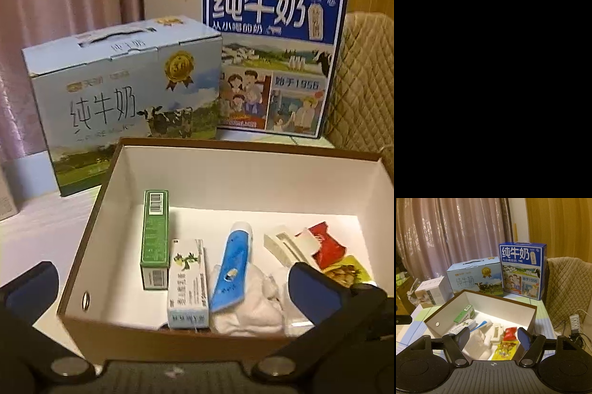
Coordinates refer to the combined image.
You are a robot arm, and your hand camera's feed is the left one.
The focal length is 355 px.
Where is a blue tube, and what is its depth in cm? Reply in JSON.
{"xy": [233, 267], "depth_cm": 38.6}
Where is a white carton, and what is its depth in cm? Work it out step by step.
Pixel: (189, 288)
Edges: (168, 286), (207, 284)
Span in pixels = sqrt((207 - 168)**2 + (286 - 284)**2) = 39 px
Actual span ~ 4.0 cm
Distance from the camera = focal length * actual span / span in pixels = 355 * 4.0 / 39 = 36.4 cm
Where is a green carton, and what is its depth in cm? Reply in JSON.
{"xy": [155, 237], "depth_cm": 39.4}
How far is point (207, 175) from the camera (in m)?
0.46
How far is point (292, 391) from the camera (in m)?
0.05
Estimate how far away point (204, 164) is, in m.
0.45
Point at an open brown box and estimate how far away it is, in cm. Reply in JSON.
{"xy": [108, 210], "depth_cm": 38.6}
